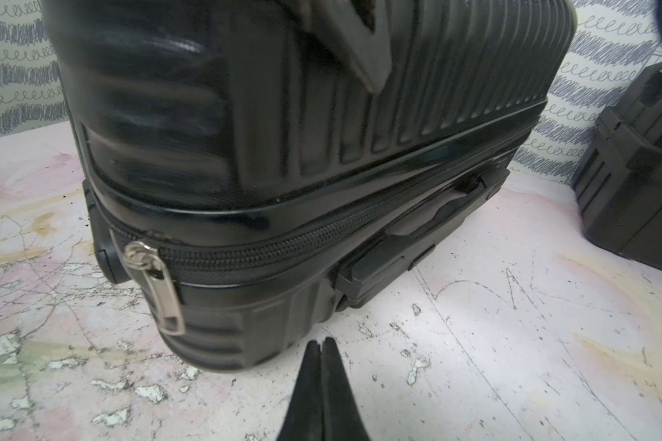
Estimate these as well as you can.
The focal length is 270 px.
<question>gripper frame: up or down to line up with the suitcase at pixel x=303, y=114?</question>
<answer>Go up.</answer>
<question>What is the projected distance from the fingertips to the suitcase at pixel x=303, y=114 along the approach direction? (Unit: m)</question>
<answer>Close to 0.030 m.</answer>
